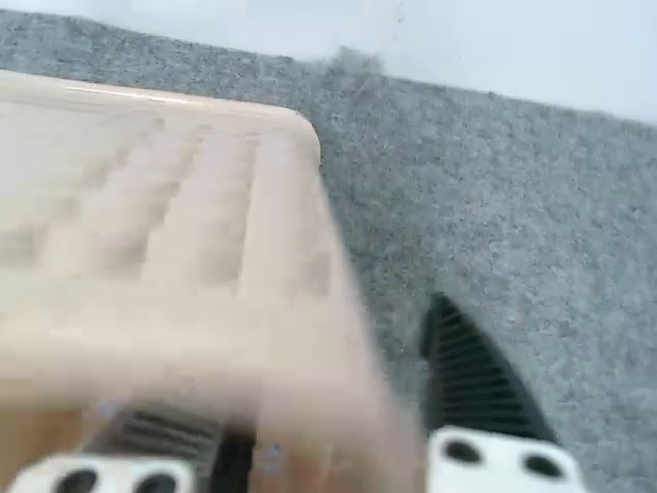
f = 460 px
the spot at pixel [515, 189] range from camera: 255 mm
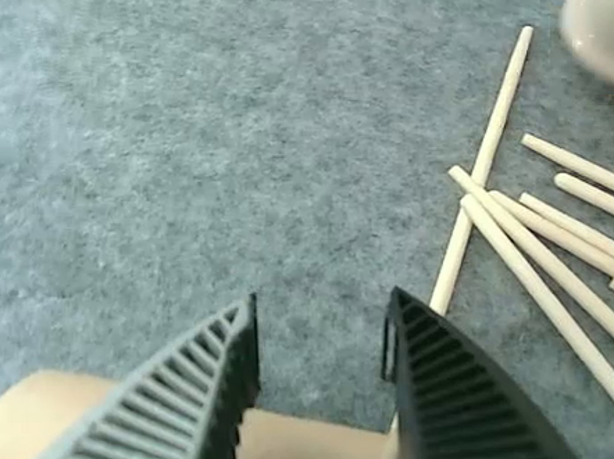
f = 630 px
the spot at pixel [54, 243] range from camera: 211 mm
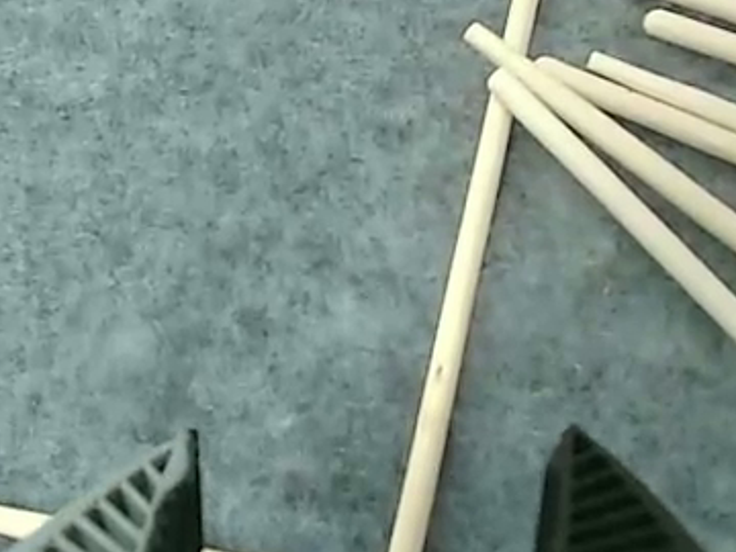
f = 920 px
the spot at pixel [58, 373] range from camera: 180 mm
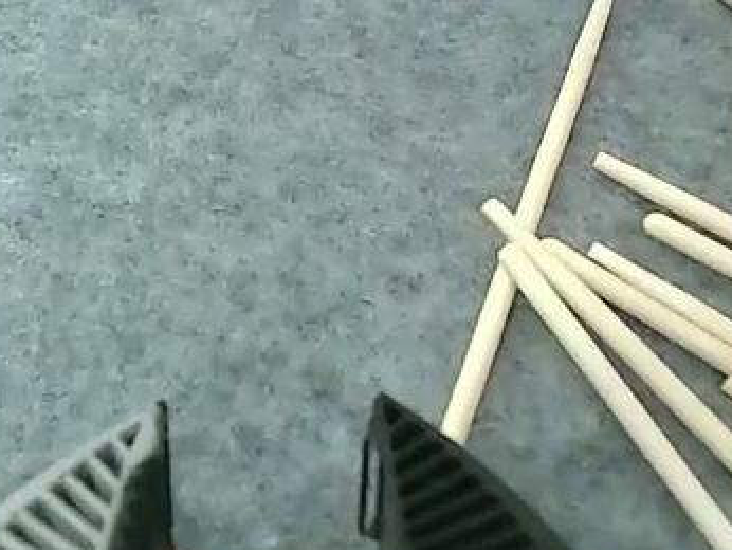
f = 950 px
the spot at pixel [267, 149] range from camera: 230 mm
